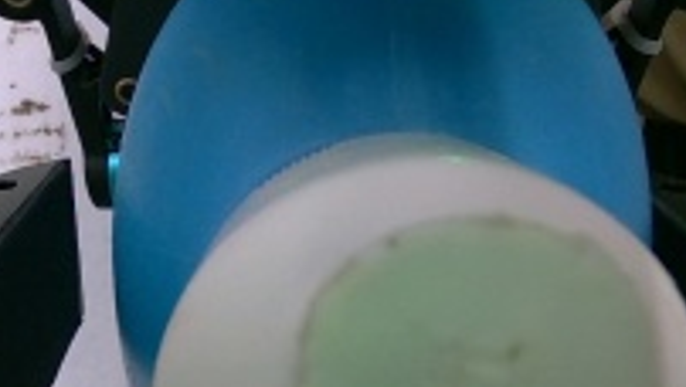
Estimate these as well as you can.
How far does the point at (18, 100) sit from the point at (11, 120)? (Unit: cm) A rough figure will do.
roughly 1 cm
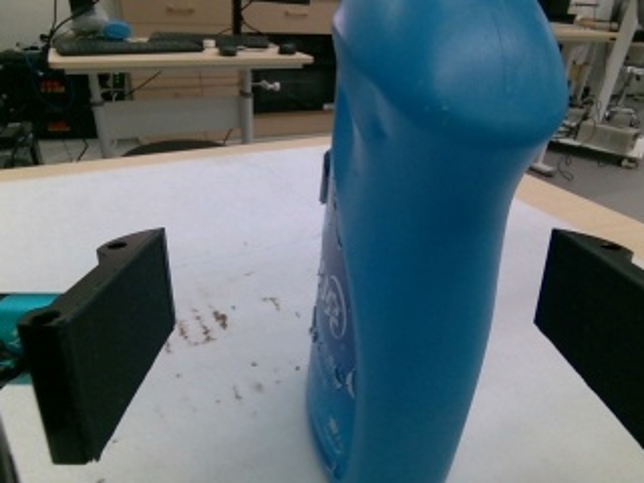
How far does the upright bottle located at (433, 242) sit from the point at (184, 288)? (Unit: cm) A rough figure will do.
roughly 20 cm
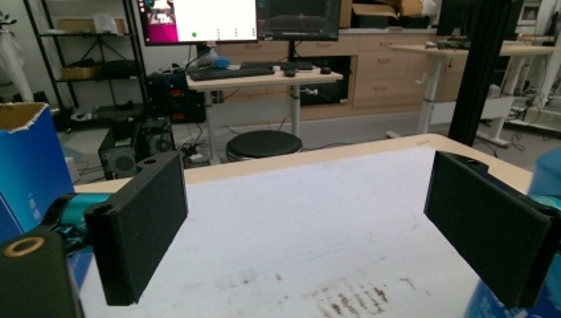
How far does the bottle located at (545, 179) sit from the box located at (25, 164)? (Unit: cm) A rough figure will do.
roughly 32 cm
